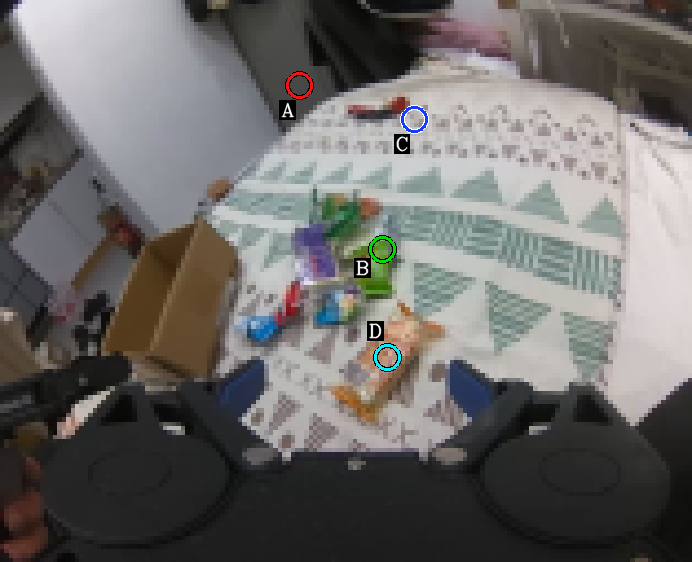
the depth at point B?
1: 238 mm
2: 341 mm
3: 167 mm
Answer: 2
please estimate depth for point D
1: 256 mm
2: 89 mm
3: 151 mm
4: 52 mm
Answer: 1
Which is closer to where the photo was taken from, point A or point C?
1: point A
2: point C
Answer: 2
